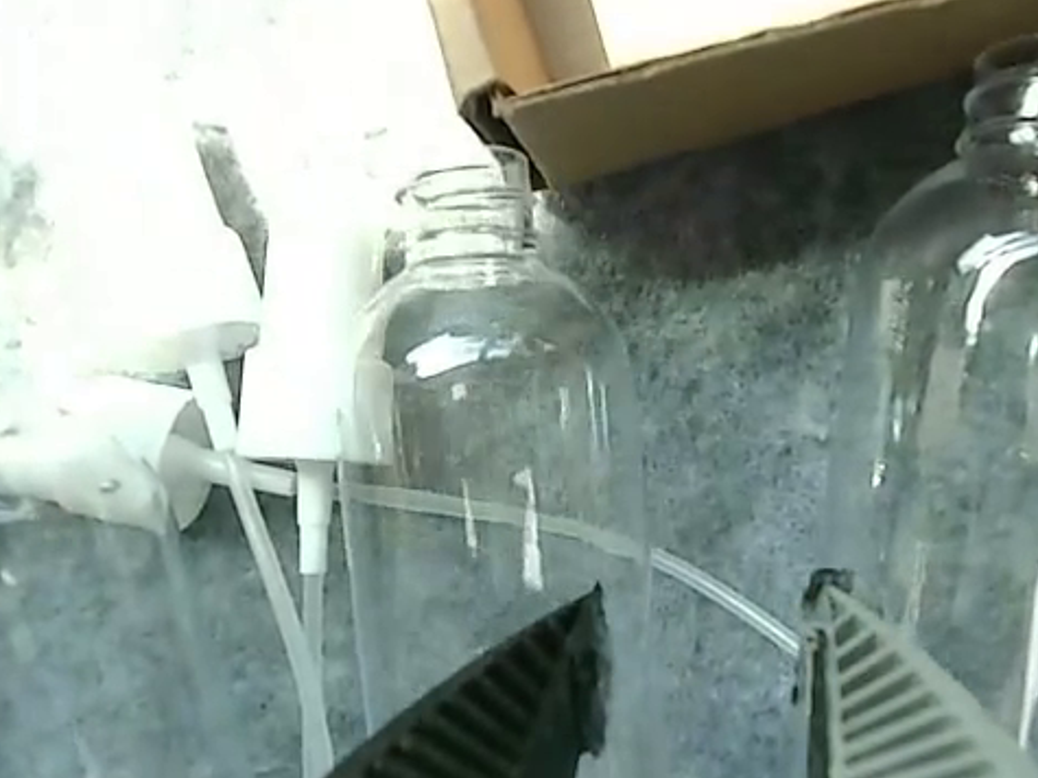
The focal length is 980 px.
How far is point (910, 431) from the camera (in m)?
0.156
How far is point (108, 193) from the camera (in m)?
0.170
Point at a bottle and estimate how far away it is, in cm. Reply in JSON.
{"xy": [492, 508], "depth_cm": 16.4}
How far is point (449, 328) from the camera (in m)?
0.159
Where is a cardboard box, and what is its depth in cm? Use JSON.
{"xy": [643, 88], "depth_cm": 12.1}
